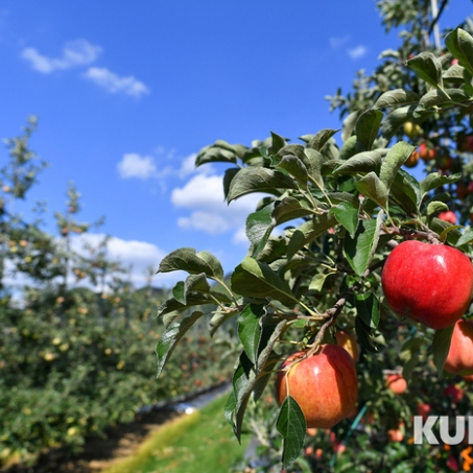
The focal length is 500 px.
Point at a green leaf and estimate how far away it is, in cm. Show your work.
Pixel: (290, 430)
Endpoints: (290, 396), (290, 466)
Size in the image = 466 - 396 = 70 px
Real size ≈ 5.6 cm
Depth = focal length · real size / size in the image = 500 · 5.6 / 70 = 40.0 cm
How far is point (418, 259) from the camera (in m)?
0.40
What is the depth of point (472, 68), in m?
0.52
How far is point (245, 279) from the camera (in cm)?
40.3
